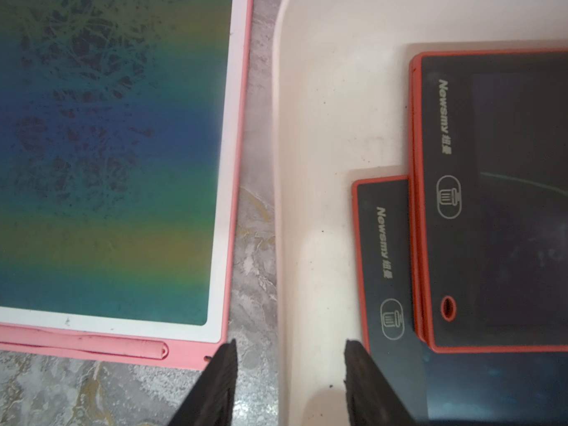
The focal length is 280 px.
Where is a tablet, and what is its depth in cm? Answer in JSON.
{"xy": [552, 162], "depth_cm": 14.3}
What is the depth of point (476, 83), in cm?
14.5
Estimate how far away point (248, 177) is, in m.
0.167
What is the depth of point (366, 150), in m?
0.163
